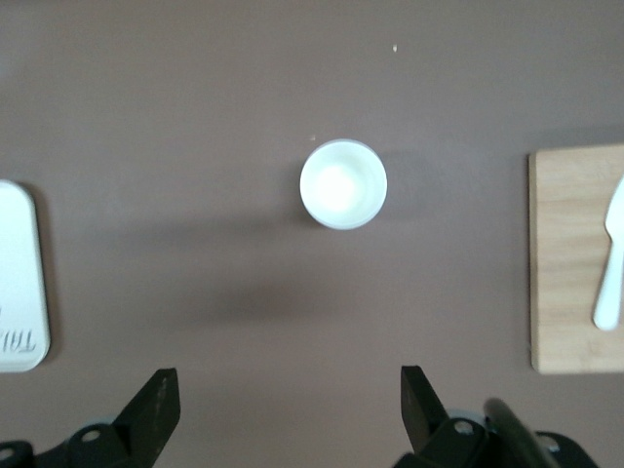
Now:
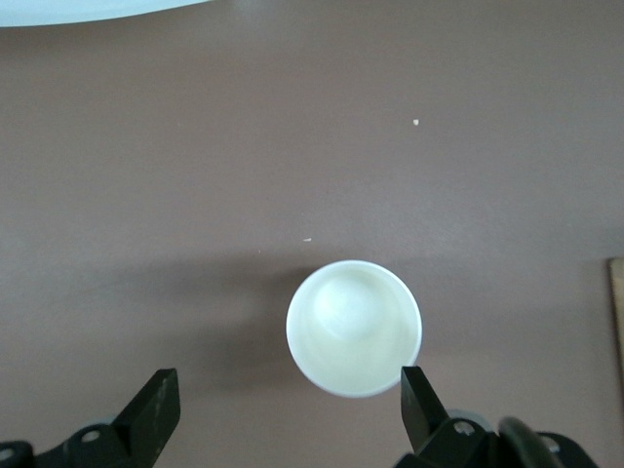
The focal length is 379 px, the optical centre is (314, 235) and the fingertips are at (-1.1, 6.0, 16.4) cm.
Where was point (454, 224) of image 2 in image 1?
[421, 127]
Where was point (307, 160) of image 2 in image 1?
[313, 78]
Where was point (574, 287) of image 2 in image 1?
[502, 173]
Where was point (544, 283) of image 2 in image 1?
[481, 170]
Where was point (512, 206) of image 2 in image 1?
[463, 113]
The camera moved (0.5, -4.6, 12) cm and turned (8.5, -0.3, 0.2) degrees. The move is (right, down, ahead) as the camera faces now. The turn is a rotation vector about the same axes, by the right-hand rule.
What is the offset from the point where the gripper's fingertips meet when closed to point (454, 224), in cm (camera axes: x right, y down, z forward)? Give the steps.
Match in image 1: (421, 127)
Lens distortion: small
Corrected for the turn = (421, 127) rotated by (-8.5, 0.3, -0.2) degrees = (420, 185)
Shift in y = 185 - 224 = -39 px
Pixels from centre = 185 - 235 = -50 px
Depth = (focal length * move down - pixels from centre * move ahead) / shift = (379 * (-4.6) - (-50) * 12) / (-39) = (-1743.4 - (-600)) / (-39) = -1143.4 / (-39) = 29.3 cm
Right of the camera = (x - centre x) * depth / focal length = (454 - 314) * 29.3 / 379 = 10.8 cm
Down from the camera = (y - centre y) * depth / focal length = (224 - 235) * 29.3 / 379 = -0.9 cm
From the fingertips = (right, down, depth) - fingertips = (10.8, -0.9, 29.3) - (-1.1, 6.0, 16.4) = (11.9, -6.9, 12.9) cm
Is that point where the fingertips would close? no
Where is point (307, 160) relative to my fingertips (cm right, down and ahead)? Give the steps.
Match in image 1: (313, 78)
Lens distortion: small
Corrected for the turn = (313, 78) rotated by (-8.5, 0.3, -0.2) degrees = (315, 140)
Shift in y = 140 - 160 = -20 px
Pixels from centre = 140 - 235 = -95 px
Depth = (focal length * move down - pixels from centre * move ahead) / shift = (379 * (-4.6) - (-95) * 12) / (-20) = (-1743.4 - (-1140)) / (-20) = -603.4 / (-20) = 30.2 cm
Right of the camera = (x - centre x) * depth / focal length = (307 - 314) * 30.2 / 379 = -0.6 cm
Down from the camera = (y - centre y) * depth / focal length = (160 - 235) * 30.2 / 379 = -6.0 cm
From the fingertips = (right, down, depth) - fingertips = (-0.6, -6.0, 30.2) - (-1.1, 6.0, 16.4) = (0.5, -12.0, 13.8) cm
Is that point where the fingertips would close? no
